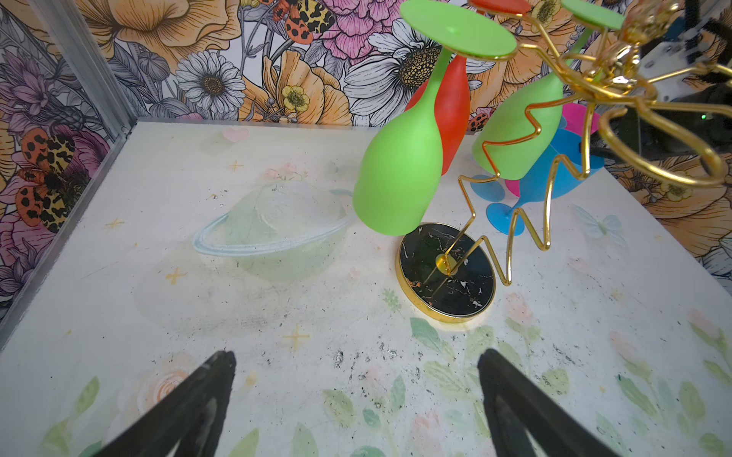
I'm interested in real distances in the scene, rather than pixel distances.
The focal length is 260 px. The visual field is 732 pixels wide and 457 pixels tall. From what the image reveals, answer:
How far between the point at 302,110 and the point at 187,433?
24.23 inches

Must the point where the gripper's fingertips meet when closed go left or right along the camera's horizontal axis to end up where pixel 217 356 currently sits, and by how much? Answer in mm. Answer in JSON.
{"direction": "left", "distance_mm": 46}

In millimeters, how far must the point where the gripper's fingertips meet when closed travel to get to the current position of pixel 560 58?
246

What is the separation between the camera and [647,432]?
0.323 meters

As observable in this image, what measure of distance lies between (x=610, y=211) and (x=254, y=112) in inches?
32.46

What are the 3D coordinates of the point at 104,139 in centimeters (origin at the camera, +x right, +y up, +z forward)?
(-50.4, 14.9, 51.3)

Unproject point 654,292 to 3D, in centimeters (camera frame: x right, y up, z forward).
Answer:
(52.3, -11.9, 45.2)

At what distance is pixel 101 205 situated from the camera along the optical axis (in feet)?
1.310

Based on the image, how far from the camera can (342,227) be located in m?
0.440

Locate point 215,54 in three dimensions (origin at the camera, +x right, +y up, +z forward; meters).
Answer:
(-0.273, 0.300, 0.497)

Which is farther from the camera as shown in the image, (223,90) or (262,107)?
(262,107)

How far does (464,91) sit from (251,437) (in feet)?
1.331

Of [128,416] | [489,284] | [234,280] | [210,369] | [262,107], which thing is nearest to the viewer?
[210,369]

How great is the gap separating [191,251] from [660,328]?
738mm

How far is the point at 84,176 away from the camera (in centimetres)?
46.2

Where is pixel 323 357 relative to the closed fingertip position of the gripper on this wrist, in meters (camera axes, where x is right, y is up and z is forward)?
(-0.041, -0.109, 0.226)

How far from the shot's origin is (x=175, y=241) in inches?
15.06

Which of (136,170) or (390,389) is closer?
(390,389)

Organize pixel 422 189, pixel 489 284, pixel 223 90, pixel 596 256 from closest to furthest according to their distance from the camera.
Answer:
pixel 422 189
pixel 489 284
pixel 596 256
pixel 223 90

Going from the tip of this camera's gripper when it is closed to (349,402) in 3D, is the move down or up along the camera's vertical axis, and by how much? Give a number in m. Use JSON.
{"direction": "down", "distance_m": 0.146}

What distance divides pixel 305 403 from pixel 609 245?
612mm

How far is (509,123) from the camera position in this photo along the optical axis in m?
0.314

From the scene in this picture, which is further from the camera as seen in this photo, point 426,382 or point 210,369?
point 426,382

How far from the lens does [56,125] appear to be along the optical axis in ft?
1.356

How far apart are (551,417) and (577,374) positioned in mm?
410

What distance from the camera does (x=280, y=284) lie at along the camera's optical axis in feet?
1.204

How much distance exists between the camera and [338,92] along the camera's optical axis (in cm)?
58.4
